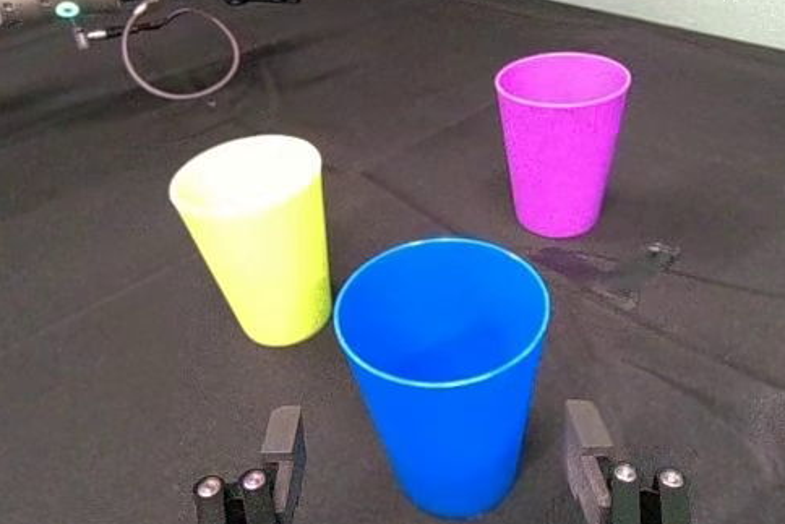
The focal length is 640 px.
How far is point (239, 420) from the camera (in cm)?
26.5
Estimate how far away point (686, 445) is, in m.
0.23
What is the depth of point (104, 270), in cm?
36.3
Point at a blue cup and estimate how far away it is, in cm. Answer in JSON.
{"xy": [441, 317], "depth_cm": 23.1}
